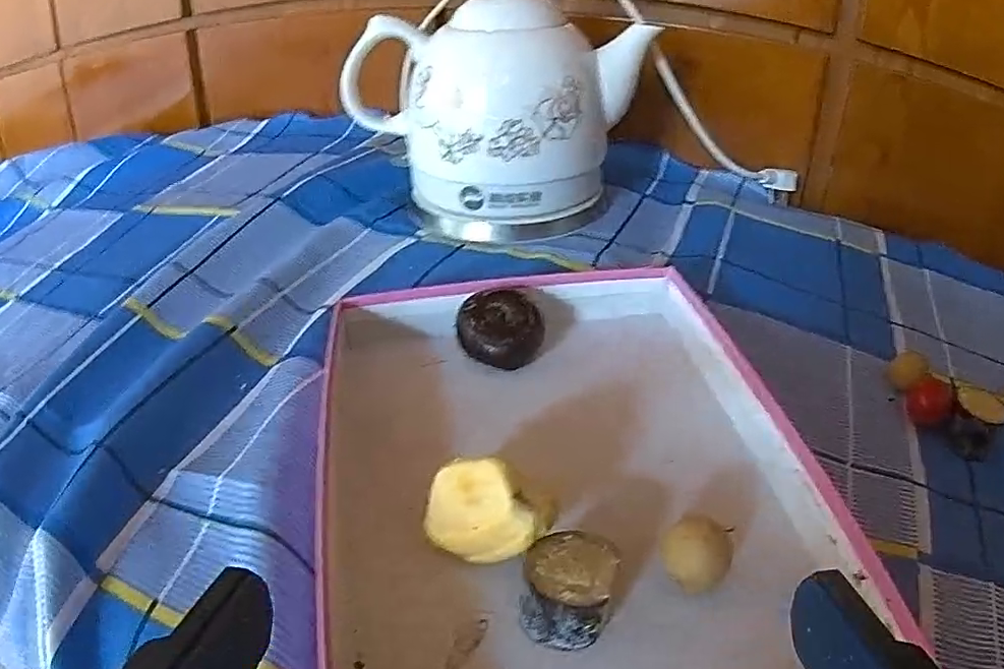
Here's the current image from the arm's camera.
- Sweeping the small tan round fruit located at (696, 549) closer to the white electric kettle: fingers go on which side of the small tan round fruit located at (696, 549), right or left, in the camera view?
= right
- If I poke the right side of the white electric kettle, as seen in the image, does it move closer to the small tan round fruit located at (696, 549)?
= no
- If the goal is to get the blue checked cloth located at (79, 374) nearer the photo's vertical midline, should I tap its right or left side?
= left
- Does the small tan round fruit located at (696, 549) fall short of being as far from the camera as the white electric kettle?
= yes
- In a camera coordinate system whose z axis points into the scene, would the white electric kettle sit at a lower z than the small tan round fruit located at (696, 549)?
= no
